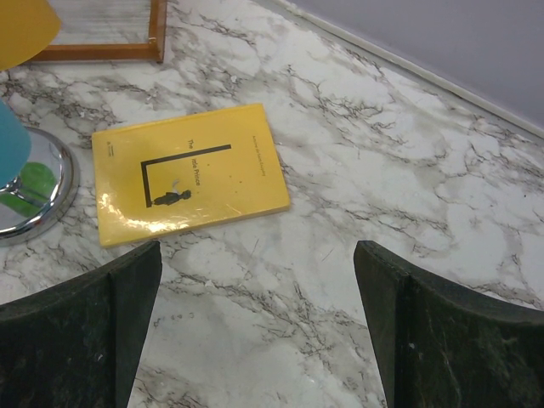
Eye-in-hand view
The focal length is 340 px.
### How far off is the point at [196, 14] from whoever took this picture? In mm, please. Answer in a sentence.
The camera is separated from the point at [196, 14] by 509 millimetres.

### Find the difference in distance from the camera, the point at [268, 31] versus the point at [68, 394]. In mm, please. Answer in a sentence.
The additional distance from the camera to the point at [268, 31], beyond the point at [68, 394], is 425 millimetres.

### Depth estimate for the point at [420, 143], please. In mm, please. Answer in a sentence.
The distance from the camera to the point at [420, 143] is 447 millimetres.

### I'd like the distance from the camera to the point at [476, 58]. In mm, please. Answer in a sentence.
Seen from the camera, the point at [476, 58] lies at a depth of 452 millimetres.

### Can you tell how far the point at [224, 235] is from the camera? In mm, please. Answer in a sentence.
The camera is separated from the point at [224, 235] by 386 millimetres.

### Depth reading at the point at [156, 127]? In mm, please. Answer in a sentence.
From the lens, the point at [156, 127] is about 416 millimetres away.

